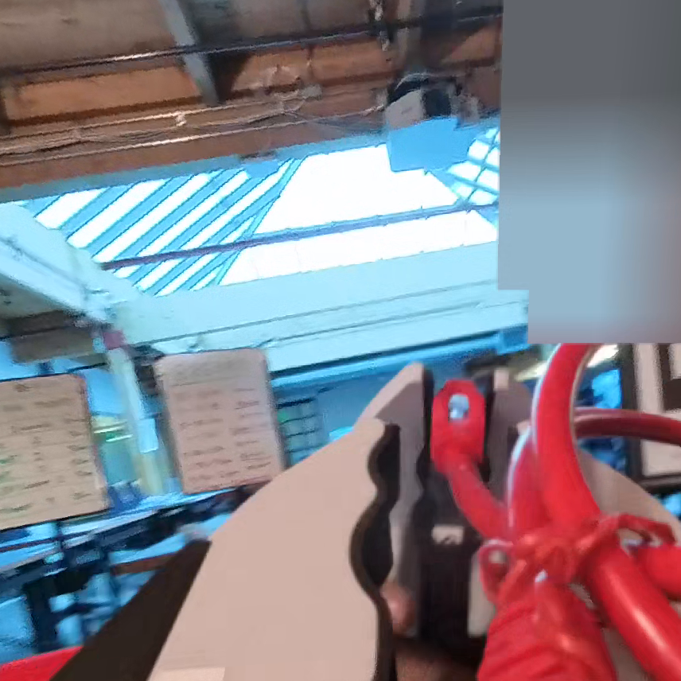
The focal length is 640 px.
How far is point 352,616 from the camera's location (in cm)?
7.6

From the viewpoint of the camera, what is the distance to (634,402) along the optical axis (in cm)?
67.3

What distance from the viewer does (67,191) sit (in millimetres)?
4640

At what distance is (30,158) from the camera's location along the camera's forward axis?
4611mm

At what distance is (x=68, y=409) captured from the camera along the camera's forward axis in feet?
5.134
